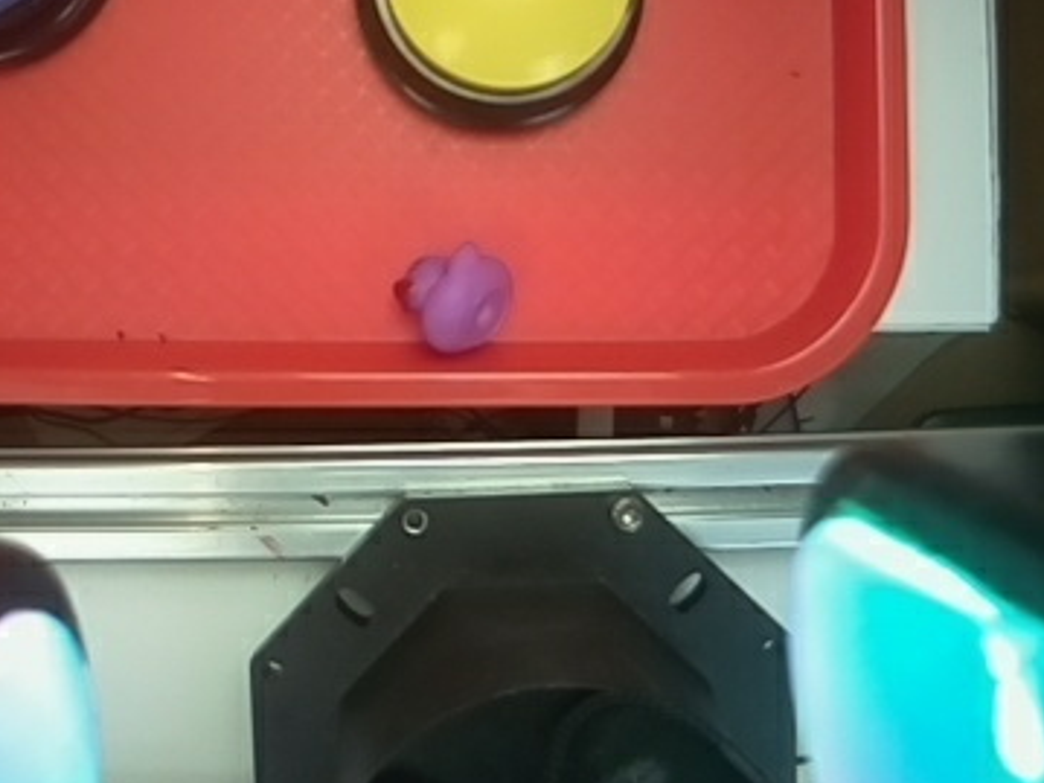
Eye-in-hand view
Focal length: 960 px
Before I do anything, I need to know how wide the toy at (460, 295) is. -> 3.0 cm
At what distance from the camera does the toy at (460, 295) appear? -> 27.3 cm
